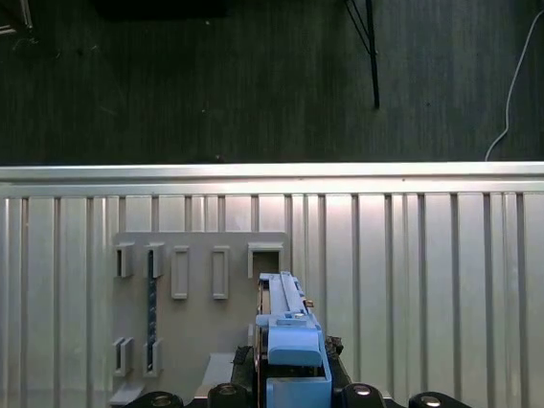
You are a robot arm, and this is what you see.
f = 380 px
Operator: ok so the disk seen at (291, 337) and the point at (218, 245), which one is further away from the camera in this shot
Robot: My answer is the point at (218, 245).
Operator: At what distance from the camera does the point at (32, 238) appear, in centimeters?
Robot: The point at (32, 238) sits about 44.2 centimeters away.
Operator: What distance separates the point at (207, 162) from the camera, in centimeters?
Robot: Approximately 127.0 centimeters.
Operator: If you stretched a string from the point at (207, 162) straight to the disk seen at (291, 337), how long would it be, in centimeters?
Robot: Roughly 117.0 centimeters in a straight line.
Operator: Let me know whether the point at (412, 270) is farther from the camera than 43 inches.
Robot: no
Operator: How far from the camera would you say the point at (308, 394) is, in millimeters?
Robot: Roughly 124 millimeters.
